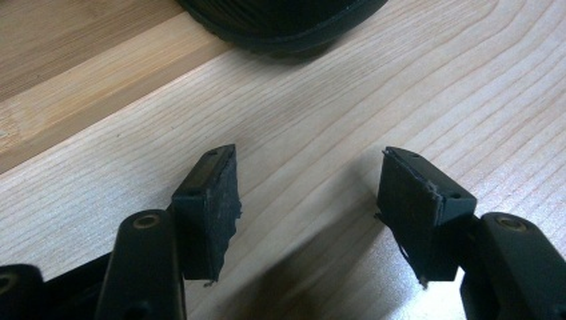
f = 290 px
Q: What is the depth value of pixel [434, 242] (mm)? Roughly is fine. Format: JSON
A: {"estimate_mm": 68}
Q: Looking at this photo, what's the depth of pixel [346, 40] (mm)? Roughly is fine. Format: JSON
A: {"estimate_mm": 132}
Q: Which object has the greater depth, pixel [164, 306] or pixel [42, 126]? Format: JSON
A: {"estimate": "pixel [42, 126]"}
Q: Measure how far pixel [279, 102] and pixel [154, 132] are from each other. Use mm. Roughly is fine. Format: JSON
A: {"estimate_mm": 53}
